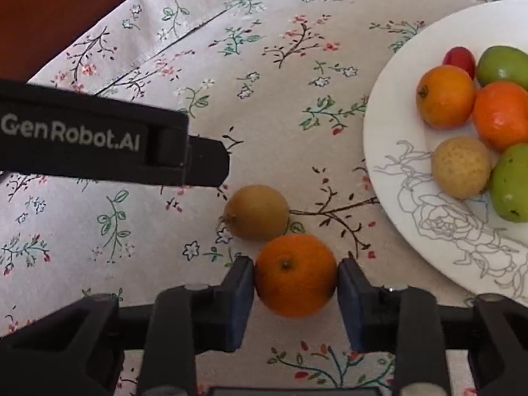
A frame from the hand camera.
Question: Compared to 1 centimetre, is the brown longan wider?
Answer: yes

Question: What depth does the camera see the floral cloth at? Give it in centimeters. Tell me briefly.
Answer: About 32.5 centimetres from the camera.

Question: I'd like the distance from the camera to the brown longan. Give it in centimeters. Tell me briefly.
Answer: Somewhere near 19.4 centimetres.

